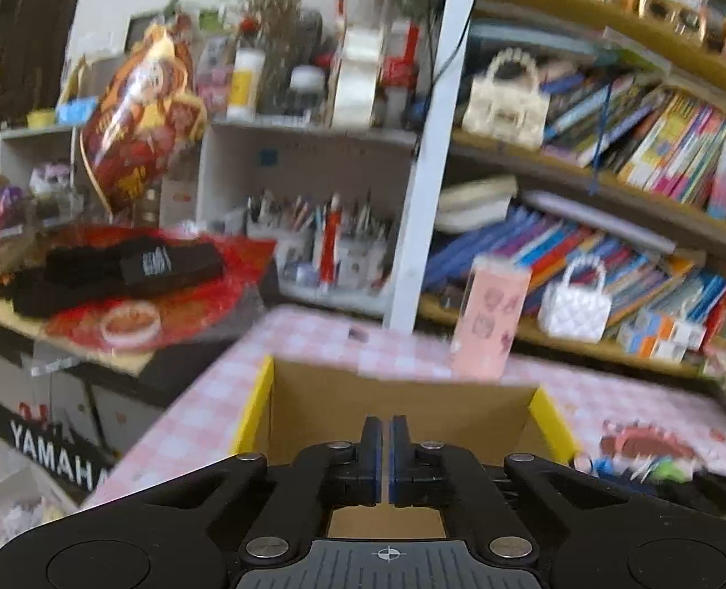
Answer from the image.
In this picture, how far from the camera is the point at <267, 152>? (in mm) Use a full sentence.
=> The distance between the lens and the point at <267, 152> is 925 mm.
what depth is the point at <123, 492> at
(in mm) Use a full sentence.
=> In this image, the depth of the point at <123, 492> is roughly 288 mm.
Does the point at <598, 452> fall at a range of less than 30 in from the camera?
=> yes
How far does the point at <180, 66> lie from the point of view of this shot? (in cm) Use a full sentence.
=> The estimated depth of the point at <180, 66> from the camera is 61.9 cm.
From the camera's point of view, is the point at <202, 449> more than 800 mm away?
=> no
